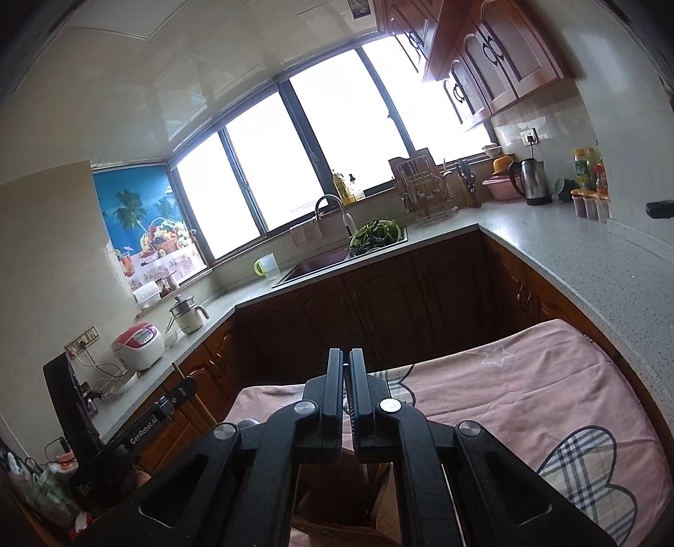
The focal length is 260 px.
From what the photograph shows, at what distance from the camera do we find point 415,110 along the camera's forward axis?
1487mm

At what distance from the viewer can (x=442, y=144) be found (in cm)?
154.0

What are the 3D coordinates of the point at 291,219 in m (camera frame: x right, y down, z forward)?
(-0.404, -0.551, 1.995)

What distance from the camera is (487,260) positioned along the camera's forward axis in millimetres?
1054

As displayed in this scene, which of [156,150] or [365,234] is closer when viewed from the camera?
[365,234]

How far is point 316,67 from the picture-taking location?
57.79 inches

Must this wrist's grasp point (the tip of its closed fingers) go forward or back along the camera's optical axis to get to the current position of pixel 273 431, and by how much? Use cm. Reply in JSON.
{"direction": "back", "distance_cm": 6.2}

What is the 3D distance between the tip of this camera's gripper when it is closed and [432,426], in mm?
64

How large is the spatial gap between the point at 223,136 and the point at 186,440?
7.329ft

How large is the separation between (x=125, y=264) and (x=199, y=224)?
91.9cm

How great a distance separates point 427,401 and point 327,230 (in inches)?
58.91

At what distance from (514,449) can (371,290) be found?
1.07 m

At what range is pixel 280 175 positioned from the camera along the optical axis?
189.1 centimetres

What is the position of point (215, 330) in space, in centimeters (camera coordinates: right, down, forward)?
(-70.0, 23.0, 130.5)

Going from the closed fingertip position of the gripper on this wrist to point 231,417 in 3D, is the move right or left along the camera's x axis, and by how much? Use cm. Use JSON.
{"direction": "left", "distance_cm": 27.5}

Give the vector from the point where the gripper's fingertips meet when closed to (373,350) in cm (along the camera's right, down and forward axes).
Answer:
(17.6, 31.0, 130.3)

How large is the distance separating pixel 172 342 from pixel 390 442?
153.2 centimetres

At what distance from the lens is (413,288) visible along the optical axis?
4.055ft

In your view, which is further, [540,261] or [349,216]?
[349,216]

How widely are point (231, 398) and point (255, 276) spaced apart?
1.07 meters

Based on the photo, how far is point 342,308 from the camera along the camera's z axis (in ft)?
4.46

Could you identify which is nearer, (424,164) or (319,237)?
(424,164)

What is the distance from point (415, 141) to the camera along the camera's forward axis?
1.59 meters

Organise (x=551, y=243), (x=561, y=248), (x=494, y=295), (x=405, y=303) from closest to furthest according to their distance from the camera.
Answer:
(x=561, y=248) < (x=551, y=243) < (x=494, y=295) < (x=405, y=303)

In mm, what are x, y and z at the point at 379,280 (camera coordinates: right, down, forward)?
(179, -41, 1257)

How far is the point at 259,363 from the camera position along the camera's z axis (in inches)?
61.15

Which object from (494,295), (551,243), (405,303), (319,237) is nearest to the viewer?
(551,243)
